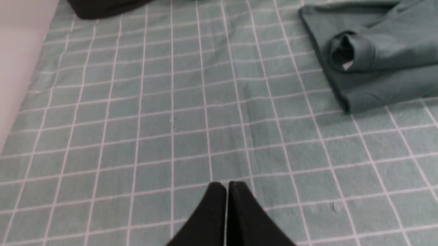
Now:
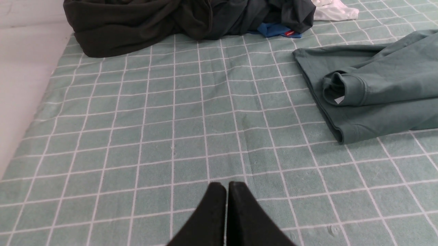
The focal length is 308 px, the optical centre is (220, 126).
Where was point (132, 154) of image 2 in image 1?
[130, 127]
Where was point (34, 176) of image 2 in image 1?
[32, 152]
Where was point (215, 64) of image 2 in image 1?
[215, 24]
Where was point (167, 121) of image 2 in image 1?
[166, 91]
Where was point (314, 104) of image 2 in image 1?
[320, 69]
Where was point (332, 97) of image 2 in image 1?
[340, 62]
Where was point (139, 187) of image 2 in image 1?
[139, 163]
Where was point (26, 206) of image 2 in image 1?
[26, 184]
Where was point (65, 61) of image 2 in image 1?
[57, 24]
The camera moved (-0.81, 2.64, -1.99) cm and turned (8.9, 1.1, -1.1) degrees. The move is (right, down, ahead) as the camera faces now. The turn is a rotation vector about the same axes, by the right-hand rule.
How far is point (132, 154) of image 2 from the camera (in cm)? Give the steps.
In image 1: (130, 127)
Lens distortion: small
With the camera's turn undone = (130, 127) rotated by (-8.9, -1.1, 1.1) degrees = (122, 174)
Shift in y = 174 - 154 = 20 px
Pixels from centre = 174 - 126 = 48 px
Depth = (focal length * move down - pixels from centre * move ahead) / shift = (308 * 2.64 - 48 * (-1.99)) / 20 = (813.12 - (-95.52)) / 20 = 908.64 / 20 = 45.4 cm
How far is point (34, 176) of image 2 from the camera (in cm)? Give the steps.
In image 1: (32, 152)
Lens distortion: small
With the camera's turn undone = (32, 152) rotated by (-8.9, -1.1, 1.1) degrees = (18, 198)
Shift in y = 198 - 176 = 22 px
Pixels from centre = 198 - 126 = 72 px
Depth = (focal length * move down - pixels from centre * move ahead) / shift = (308 * 2.64 - 72 * (-1.99)) / 22 = (813.12 - (-143.28)) / 22 = 956.4 / 22 = 43.5 cm
